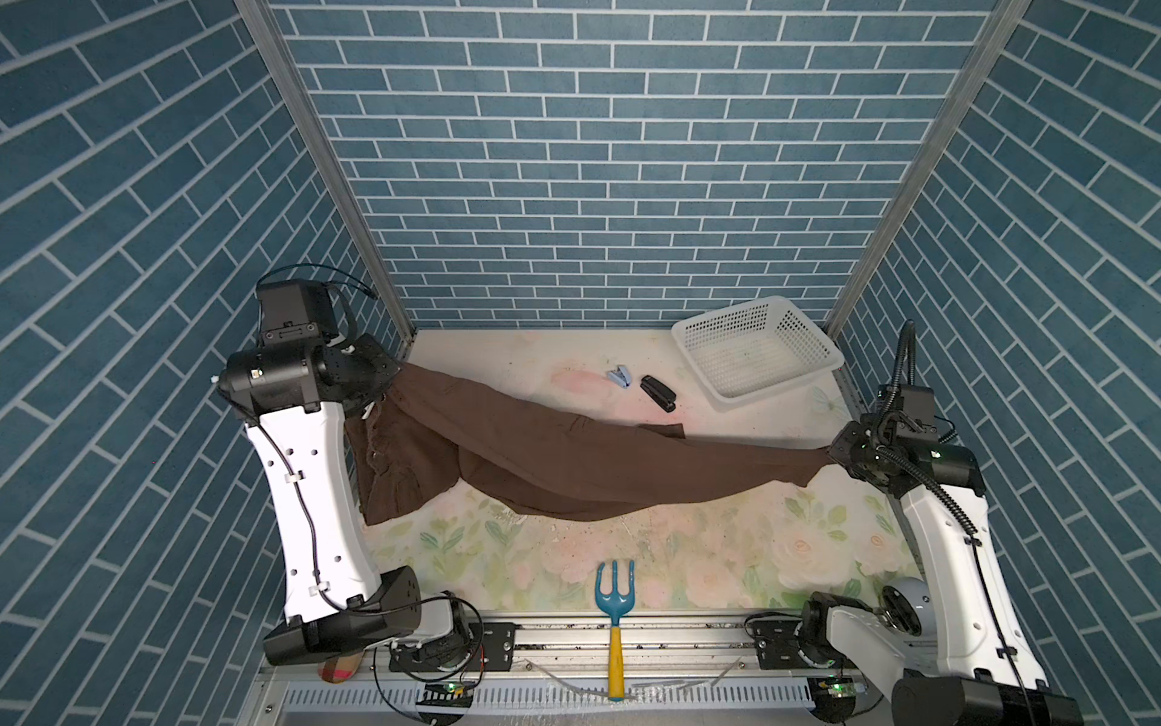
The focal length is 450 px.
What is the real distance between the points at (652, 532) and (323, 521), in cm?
63.0
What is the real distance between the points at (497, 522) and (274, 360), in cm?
60.2
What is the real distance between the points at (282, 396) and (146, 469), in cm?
34.1
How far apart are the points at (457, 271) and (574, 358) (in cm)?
36.5
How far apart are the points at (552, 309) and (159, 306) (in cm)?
79.0
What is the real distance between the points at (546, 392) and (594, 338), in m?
0.220
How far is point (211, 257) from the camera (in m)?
0.639
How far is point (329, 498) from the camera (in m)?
0.386
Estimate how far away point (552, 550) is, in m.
0.859
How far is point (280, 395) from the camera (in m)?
0.388
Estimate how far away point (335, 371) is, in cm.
42.8
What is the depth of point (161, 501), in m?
0.569
